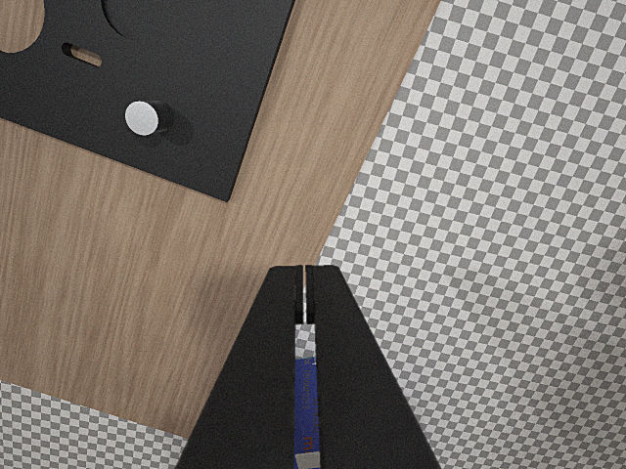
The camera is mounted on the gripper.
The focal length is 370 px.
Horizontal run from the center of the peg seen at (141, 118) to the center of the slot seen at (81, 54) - 52 mm
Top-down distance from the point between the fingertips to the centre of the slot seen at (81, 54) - 147 mm
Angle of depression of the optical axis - 70 degrees
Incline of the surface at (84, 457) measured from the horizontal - 0 degrees
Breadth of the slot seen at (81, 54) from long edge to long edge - 7 mm
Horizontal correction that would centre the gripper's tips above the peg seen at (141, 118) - 97 mm
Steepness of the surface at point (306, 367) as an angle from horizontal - 90 degrees
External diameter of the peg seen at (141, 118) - 18 mm
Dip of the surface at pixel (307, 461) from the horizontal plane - 0 degrees
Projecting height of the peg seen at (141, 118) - 25 mm
